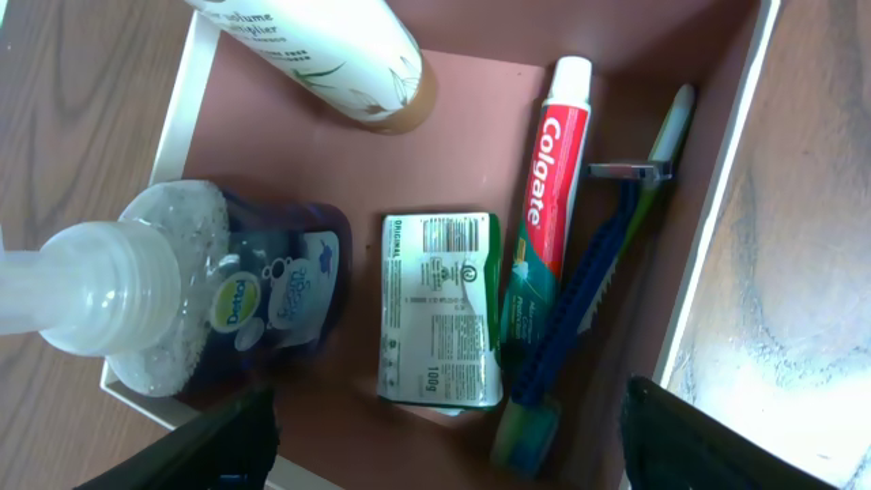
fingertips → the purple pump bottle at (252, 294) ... 4.1 in.
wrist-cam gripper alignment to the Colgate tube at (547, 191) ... 1.9 in to the right, then 0.3 in up.
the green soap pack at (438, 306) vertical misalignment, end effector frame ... 1.6 in down.
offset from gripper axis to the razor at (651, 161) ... 3.7 in to the right, then 0.8 in up.
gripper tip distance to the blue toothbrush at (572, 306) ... 4.3 in.
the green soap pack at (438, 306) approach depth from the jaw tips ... 3.8 in.
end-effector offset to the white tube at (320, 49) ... 1.5 in to the left, then 2.6 in up, then 3.6 in forward.
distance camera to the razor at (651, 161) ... 7.5 in.
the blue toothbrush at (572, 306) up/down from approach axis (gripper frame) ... 1.4 in down.
